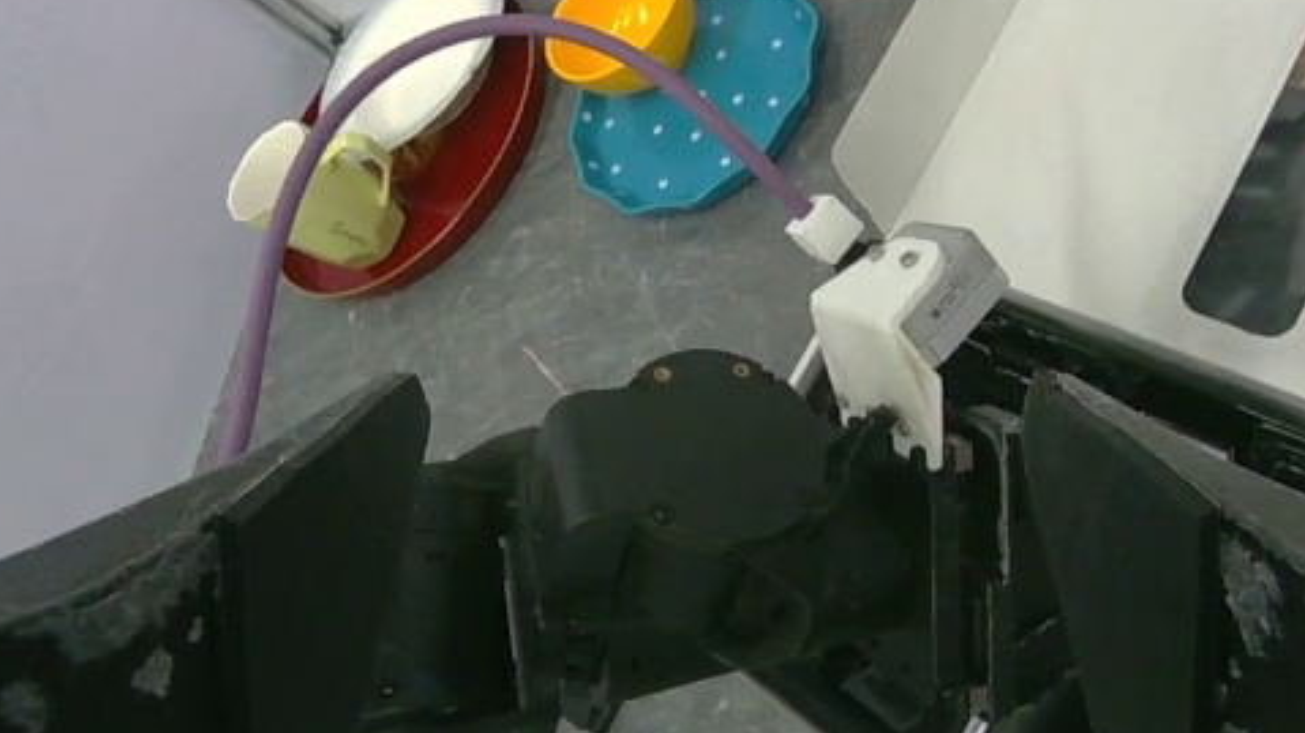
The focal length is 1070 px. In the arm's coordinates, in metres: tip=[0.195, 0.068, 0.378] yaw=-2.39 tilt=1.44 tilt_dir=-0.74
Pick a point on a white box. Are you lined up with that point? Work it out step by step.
White box: at (1072, 94)
Spot straight below the gripper: (1195, 693)
Gap right in the picture ≈ 0.004 m
Gap up in the picture ≈ 0.263 m
Picture right, in the arm's axes = (cos(yaw), sin(yaw)) = (cos(-2.39), sin(-2.39)) = (-0.731, -0.683)
Picture up, in the arm's axes = (-sin(yaw), cos(yaw)) = (0.683, -0.731)
Move = gap right × picture right + gap up × picture up = 0.004 × (-0.731, -0.683) + 0.263 × (0.683, -0.731) = (0.177, -0.195) m
Goal = tip + move = (0.195, 0.068) + (0.177, -0.195) = (0.372, -0.127) m
Distance to move = √(0.177² + (-0.195)²) = 0.263 m
Lined up (within 0.02 m)? 0.263 ≥ 0.02, so no
